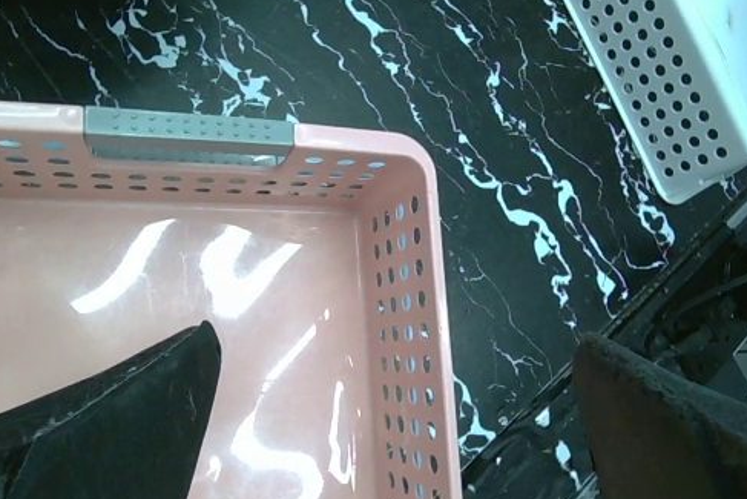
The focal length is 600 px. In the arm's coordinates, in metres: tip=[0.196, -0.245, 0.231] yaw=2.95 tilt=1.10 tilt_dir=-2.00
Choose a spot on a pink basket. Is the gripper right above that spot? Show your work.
Pink basket: at (89, 232)
Where the gripper would land: (253, 358)
Error right in the image ≈ -0.083 m
Error up in the image ≈ 0.059 m
Image right, in the arm's axes = (cos(yaw), sin(yaw)) = (cos(2.95), sin(2.95)) = (-0.982, 0.190)
Image up, in the arm's axes = (-sin(yaw), cos(yaw)) = (-0.190, -0.982)
Move = error right × image right + error up × image up = -0.083 × (-0.982, 0.190) + 0.059 × (-0.190, -0.982) = (0.070, -0.074) m
Target = tip + move = (0.196, -0.245) + (0.070, -0.074) = (0.266, -0.319) m
Distance to move = √(0.070² + (-0.074)²) = 0.102 m
Lined up (within 0.02 m)? 0.102 ≥ 0.02, so no
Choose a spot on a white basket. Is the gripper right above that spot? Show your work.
White basket: at (706, 2)
Where the gripper would land: (253, 358)
Error right in the image ≈ 0.290 m
Error up in the image ≈ 0.249 m
Image right, in the arm's axes = (cos(yaw), sin(yaw)) = (cos(2.95), sin(2.95)) = (-0.982, 0.190)
Image up, in the arm's axes = (-sin(yaw), cos(yaw)) = (-0.190, -0.982)
Move = error right × image right + error up × image up = 0.290 × (-0.982, 0.190) + 0.249 × (-0.190, -0.982) = (-0.332, -0.189) m
Target = tip + move = (0.196, -0.245) + (-0.332, -0.189) = (-0.136, -0.434) m
Distance to move = √((-0.332)² + (-0.189)²) = 0.382 m
Lined up (within 0.02 m)? 0.382 ≥ 0.02, so no
